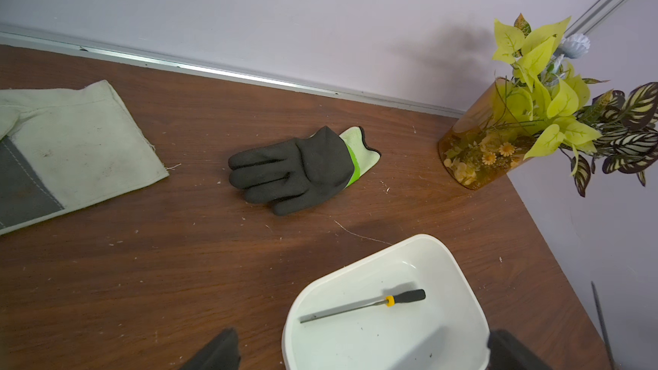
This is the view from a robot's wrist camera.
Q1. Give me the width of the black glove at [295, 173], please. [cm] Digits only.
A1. 10.1

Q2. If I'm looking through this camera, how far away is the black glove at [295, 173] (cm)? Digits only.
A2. 34.8

